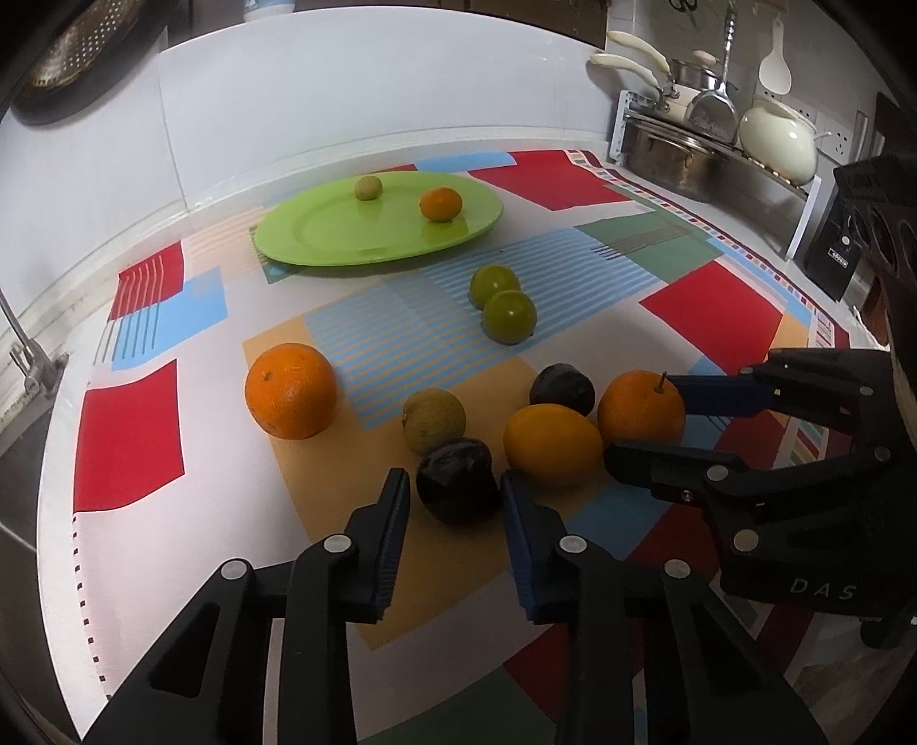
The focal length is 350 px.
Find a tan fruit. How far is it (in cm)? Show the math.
Position in the image: (434, 420)
Edges: (403, 433), (461, 403)
Size in pixels = sqrt((461 - 403)^2 + (433 - 403)^2) = 65 px
True size: about 2.5 cm
Depth = focal length * true size / size in pixels = 350 * 2.5 / 65 = 13.5 cm
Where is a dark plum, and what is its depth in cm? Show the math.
Position in the image: (456, 487)
Edges: (417, 492), (493, 475)
Size in pixels = sqrt((493 - 417)^2 + (492 - 475)^2) = 78 px
True size: about 2.6 cm
Depth = focal length * true size / size in pixels = 350 * 2.6 / 78 = 11.7 cm
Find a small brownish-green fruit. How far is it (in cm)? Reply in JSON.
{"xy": [367, 188], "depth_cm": 30.6}
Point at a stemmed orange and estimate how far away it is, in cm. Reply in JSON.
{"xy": [641, 407], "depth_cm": 12.1}
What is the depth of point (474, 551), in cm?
11.7
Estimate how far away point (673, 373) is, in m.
0.18
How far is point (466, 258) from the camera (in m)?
0.24
